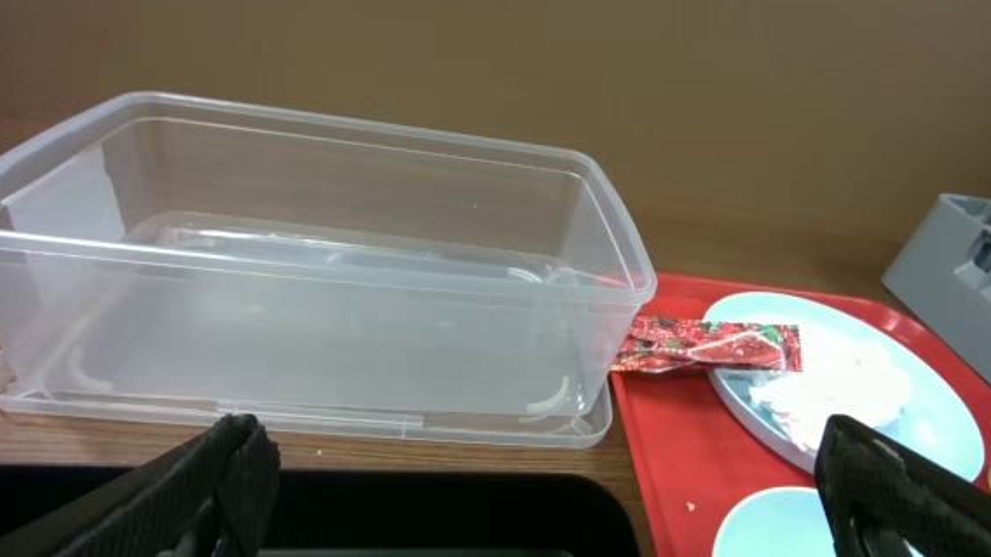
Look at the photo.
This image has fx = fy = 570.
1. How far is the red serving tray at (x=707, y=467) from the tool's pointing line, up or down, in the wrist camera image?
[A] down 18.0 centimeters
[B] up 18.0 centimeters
A
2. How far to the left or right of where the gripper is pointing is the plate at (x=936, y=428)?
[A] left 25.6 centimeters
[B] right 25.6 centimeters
B
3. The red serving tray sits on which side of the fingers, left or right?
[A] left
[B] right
B
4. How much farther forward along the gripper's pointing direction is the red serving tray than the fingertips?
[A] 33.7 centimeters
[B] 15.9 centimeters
B
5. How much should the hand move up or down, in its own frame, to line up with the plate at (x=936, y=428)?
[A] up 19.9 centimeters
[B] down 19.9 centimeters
B
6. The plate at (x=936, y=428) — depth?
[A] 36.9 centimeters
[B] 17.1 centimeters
A
